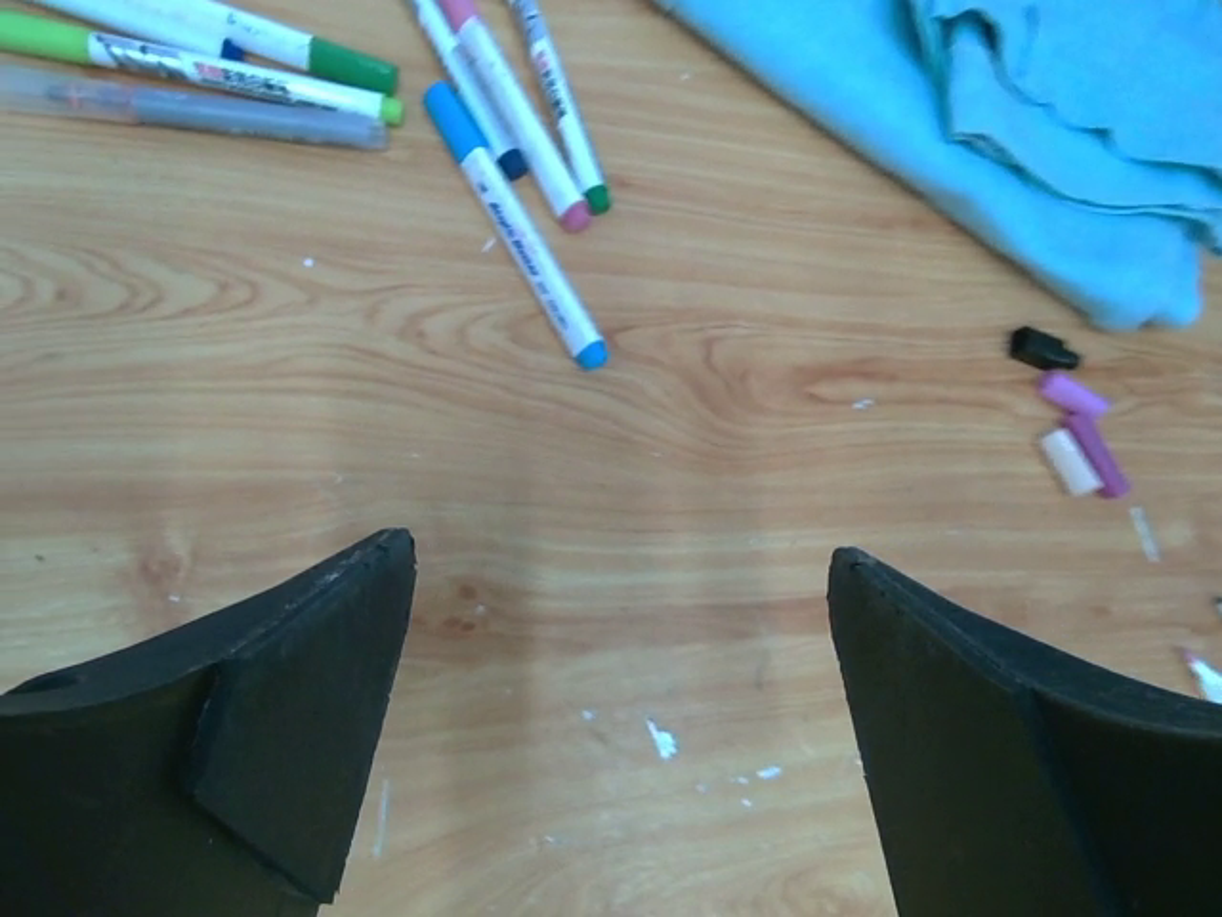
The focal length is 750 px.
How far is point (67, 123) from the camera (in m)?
0.247
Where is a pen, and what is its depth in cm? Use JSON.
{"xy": [65, 37], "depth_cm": 24.3}
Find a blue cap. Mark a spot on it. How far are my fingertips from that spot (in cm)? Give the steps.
Where the fingertips would meet: pixel (619, 558), depth ≈ 14.9 cm
Blue cap: pixel (455, 125), depth ≈ 27.9 cm
Forward = object depth − fingertip depth = 27.9 − 14.9 = 13.0 cm
Right of the fingertips ≈ -6.2 cm
Down from the fingertips ≈ -14.6 cm
Total distance = √(forward² + right² + down²) = √(13.0² + (-6.2)² + (-14.6)²) = 20.5 cm
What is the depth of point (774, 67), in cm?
32.2
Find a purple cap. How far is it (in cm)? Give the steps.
Location: (1062, 390)
Edge pixels: (1041, 377), (1104, 412)
Size in pixels = √((1104 − 1041)² + (412 − 377)²) = 72 px
Physical size ≈ 3.3 cm
Distance = focal length × physical size ÷ size in pixels = 750 × 3.3 ÷ 72 = 34.4 cm
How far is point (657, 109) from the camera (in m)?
0.319
